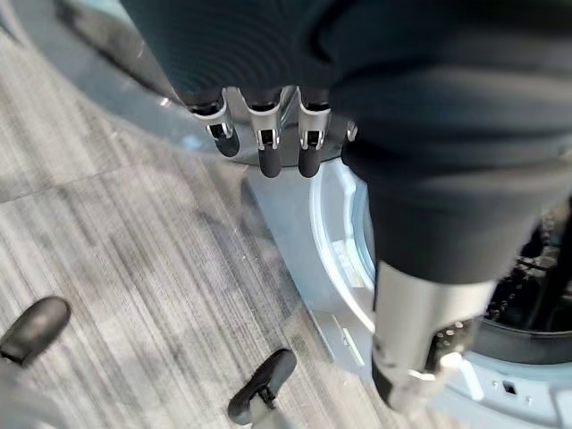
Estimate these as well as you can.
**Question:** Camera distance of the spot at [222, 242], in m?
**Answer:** It's about 0.640 m away.

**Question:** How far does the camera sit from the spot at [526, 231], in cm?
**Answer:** Somewhere near 6.3 cm.

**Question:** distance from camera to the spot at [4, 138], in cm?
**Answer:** That's 48.8 cm.

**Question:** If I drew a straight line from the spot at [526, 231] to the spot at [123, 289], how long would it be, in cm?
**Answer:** 62.3 cm

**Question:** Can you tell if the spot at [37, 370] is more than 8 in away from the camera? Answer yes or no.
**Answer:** Yes.

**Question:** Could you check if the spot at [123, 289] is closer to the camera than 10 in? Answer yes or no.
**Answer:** No.

